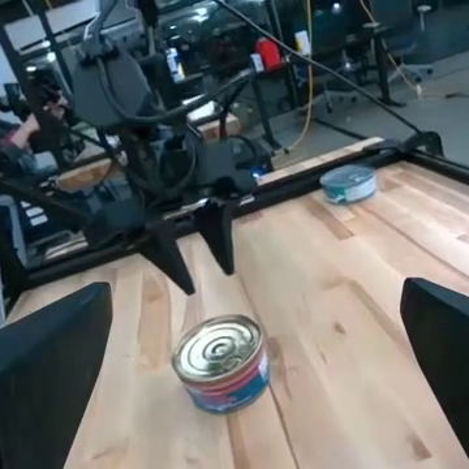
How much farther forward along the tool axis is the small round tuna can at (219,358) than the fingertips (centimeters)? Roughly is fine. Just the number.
21
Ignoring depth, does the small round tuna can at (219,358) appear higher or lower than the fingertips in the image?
Lower.
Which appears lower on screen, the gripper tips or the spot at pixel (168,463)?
The spot at pixel (168,463).
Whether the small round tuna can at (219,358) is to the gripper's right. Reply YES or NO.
NO.
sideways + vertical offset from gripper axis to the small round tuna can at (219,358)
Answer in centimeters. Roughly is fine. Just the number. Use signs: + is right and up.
-2, -18
